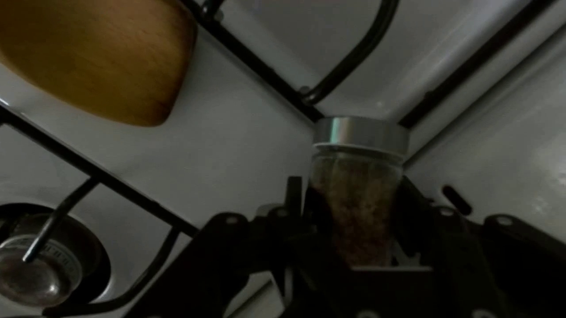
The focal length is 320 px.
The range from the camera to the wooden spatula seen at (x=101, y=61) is 149 mm.
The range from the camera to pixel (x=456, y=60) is 171 mm.
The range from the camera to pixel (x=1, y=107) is 173 mm.
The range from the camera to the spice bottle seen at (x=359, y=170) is 139 mm.
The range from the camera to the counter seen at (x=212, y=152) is 183 mm.
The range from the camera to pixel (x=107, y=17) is 141 mm.
